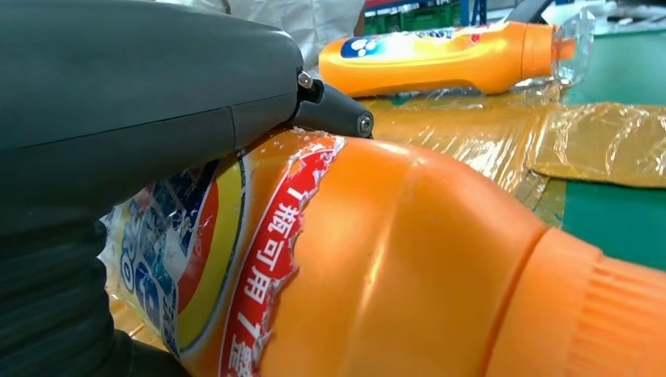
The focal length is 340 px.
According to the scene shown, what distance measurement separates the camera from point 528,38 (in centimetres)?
30.8

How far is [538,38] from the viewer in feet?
1.000
